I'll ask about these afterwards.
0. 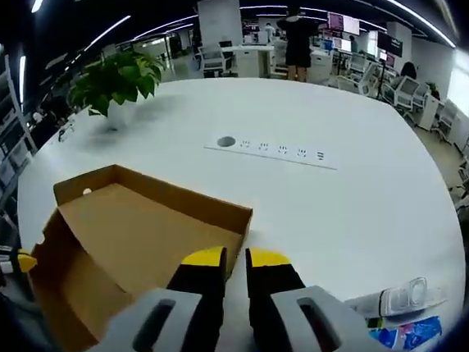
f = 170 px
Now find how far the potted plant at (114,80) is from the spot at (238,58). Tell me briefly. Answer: Around 2727 mm.
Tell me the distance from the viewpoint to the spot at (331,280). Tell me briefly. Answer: Around 170 mm.
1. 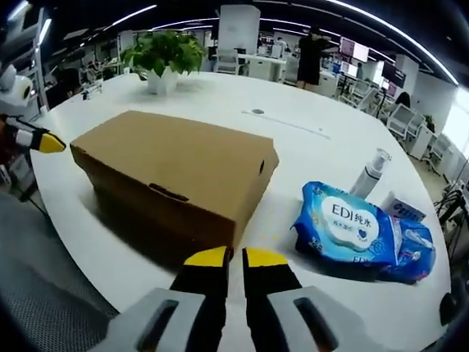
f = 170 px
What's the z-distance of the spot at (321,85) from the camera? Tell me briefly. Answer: 2424 mm, roughly.
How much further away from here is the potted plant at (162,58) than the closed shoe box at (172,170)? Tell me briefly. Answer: Roughly 351 mm farther from the camera.
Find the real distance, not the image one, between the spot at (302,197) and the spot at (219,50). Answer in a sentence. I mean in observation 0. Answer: It's about 3212 mm.
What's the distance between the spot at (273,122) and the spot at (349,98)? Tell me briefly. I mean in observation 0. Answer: Around 468 mm.
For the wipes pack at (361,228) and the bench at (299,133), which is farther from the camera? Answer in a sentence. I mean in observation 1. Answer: The bench is further.
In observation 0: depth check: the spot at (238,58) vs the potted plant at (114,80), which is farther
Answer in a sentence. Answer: The more distant is the spot at (238,58).
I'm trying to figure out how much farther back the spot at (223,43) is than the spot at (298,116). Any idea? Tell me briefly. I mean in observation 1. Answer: About 3698 mm.
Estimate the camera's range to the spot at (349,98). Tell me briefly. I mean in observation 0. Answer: Depth: 578 mm.
